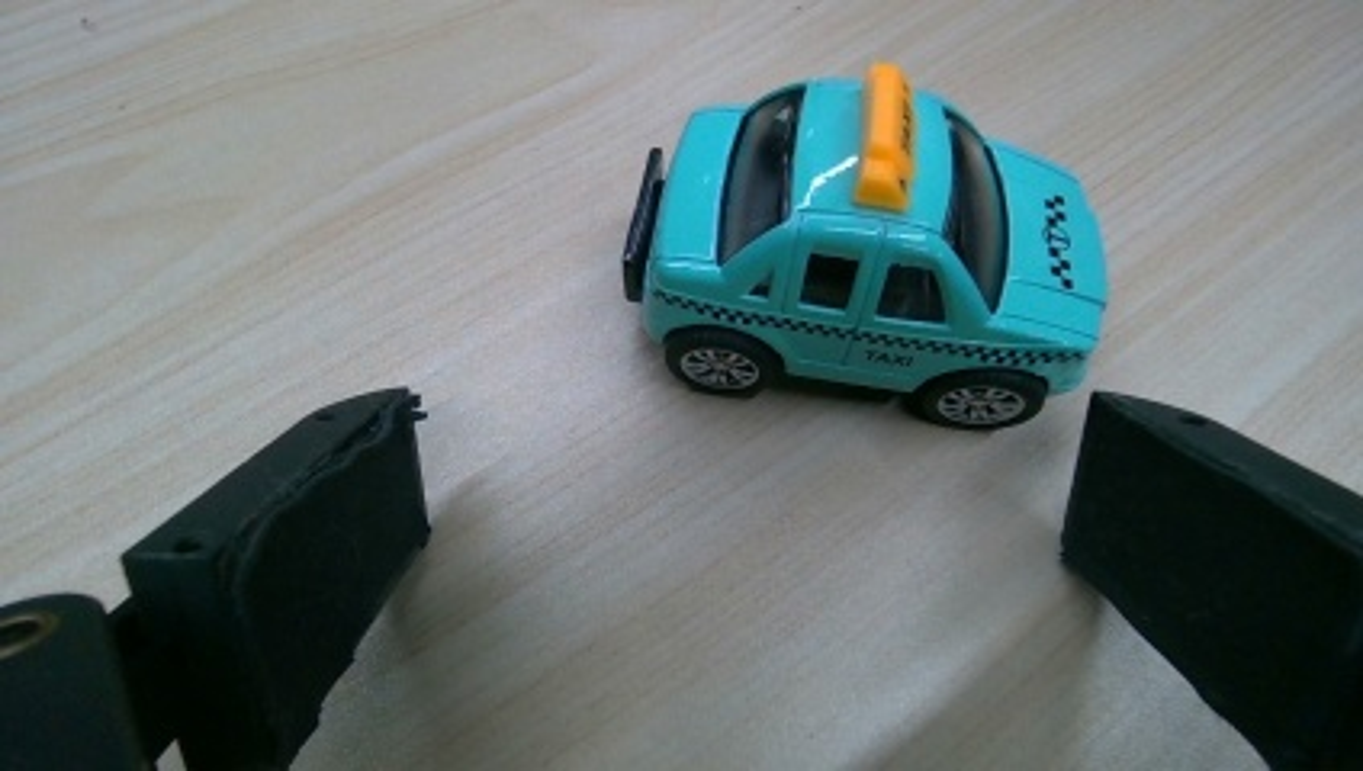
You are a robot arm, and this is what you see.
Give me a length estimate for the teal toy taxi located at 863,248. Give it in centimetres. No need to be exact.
7 centimeters
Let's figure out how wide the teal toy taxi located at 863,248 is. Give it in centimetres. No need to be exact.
4 centimeters
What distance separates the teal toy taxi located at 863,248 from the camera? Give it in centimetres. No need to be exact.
9 centimeters
